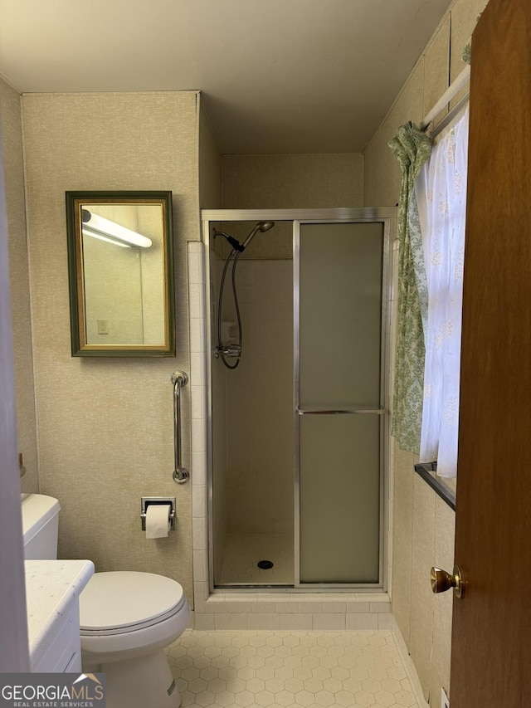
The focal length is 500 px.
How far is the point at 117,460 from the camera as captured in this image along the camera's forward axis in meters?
2.36

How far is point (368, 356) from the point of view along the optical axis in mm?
2383

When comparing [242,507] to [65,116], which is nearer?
[65,116]

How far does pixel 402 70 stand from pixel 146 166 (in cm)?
116

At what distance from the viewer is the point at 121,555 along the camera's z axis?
2.39 m

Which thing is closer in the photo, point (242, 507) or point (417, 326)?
point (417, 326)

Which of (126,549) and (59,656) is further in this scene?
(126,549)

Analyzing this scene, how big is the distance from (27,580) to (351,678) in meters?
1.54

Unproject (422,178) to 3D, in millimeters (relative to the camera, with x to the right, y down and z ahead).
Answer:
(533, -596, 1685)

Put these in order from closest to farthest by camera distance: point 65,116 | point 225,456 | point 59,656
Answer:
1. point 59,656
2. point 65,116
3. point 225,456

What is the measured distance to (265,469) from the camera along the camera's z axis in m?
3.31

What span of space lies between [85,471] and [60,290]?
2.80 feet

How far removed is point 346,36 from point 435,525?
175 cm

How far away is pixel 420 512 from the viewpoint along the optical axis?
1.95 meters

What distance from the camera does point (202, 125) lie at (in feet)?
7.80

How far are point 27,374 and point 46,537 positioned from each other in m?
0.73

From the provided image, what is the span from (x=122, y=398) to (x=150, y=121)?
1265 mm

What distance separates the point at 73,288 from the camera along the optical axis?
2.22 meters

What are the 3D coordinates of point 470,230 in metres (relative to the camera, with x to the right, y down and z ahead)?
(0.37, -0.23, 0.90)

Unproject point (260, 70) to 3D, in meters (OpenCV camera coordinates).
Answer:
(-0.02, -1.14, 2.00)

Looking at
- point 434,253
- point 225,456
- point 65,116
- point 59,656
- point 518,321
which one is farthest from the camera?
point 225,456

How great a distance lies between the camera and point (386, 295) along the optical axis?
2344 mm

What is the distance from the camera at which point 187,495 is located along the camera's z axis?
2.38m
